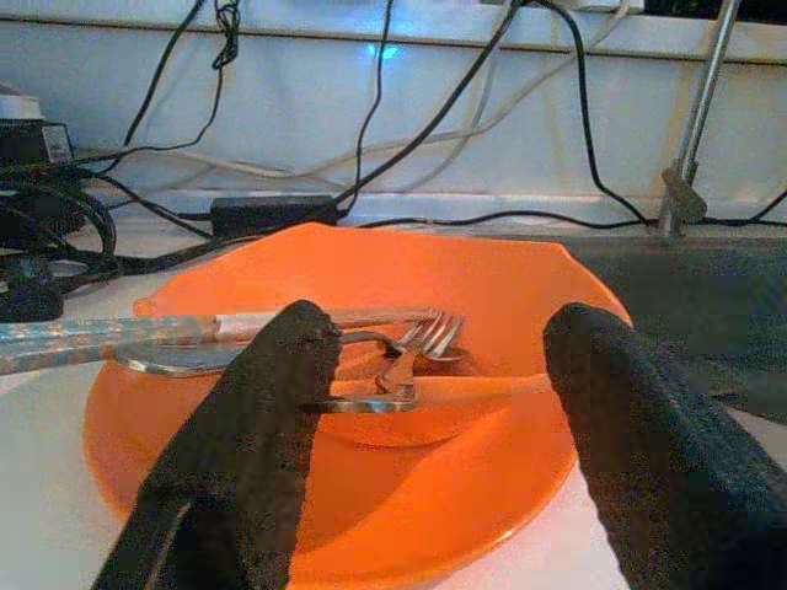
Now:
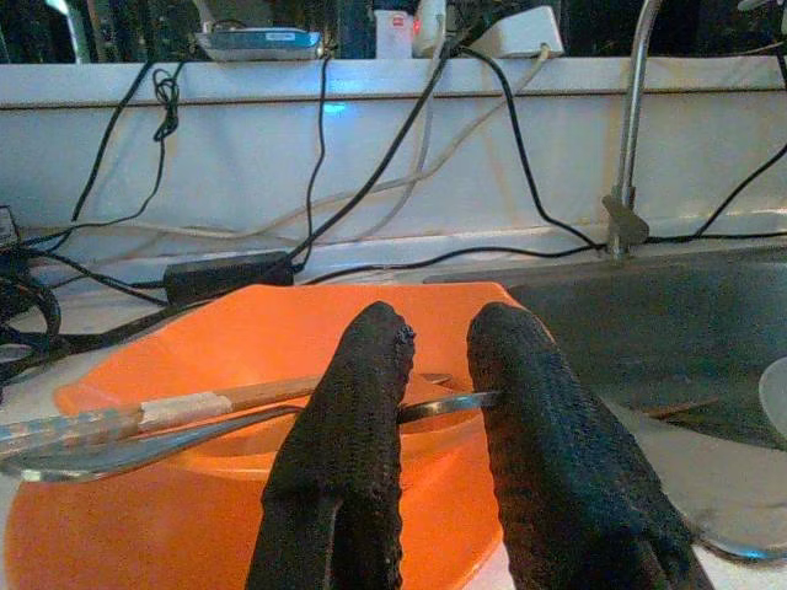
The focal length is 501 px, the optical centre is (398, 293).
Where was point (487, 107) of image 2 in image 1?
[553, 63]
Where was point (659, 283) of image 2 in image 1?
[709, 265]
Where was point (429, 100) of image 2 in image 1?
[495, 50]
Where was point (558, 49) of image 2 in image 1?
[638, 5]
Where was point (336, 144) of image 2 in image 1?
[392, 90]
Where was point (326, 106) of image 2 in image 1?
[386, 48]
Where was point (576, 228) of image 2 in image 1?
[628, 200]
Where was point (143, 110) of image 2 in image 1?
[200, 36]
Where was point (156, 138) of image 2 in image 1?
[215, 66]
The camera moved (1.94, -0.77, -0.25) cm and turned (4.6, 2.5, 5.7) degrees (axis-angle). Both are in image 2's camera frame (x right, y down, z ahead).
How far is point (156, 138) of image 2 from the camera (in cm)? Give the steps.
Same point in image 1: (215, 66)
Lens distortion: small
With the camera's turn undone = (215, 66) rotated by (-4.6, -2.5, -5.7) degrees = (176, 129)
Disparity in x = 176 − 156 = 20 px
Pixels from centre = 176 − 398 = -222 px
Depth = (focal length × move right − pixels from centre × move ahead) / disparity = (501 × 1.94 − (-222) × (-0.25)) / 20 = (971.94 − 55.5) / 20 = 916.44 / 20 = 45.8 cm
